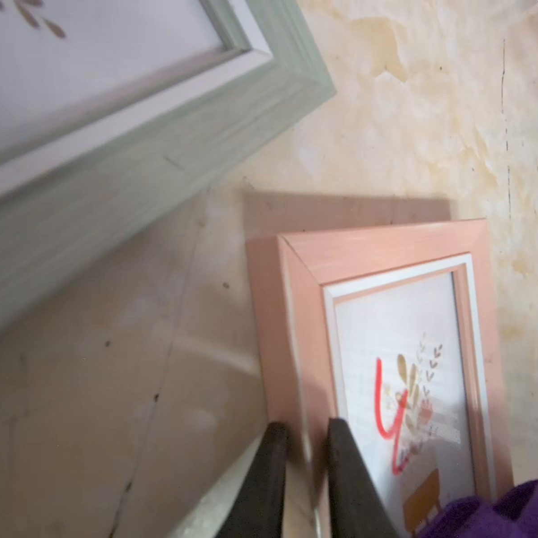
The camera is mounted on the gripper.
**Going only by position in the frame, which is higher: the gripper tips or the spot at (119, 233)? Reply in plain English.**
The spot at (119, 233) is higher in the frame.

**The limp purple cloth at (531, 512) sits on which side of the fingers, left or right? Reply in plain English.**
To center on the limp purple cloth, the arm must translate right.

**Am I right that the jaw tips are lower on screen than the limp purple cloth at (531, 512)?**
No.

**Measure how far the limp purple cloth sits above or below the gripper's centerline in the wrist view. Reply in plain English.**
The gripper's vertical error to the limp purple cloth, expressed in its own frame, is 8.0 centimeters down.

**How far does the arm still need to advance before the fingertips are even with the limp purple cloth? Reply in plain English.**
Along where the gripper points, the separation between its tips and the limp purple cloth is 1.8 centimeters.

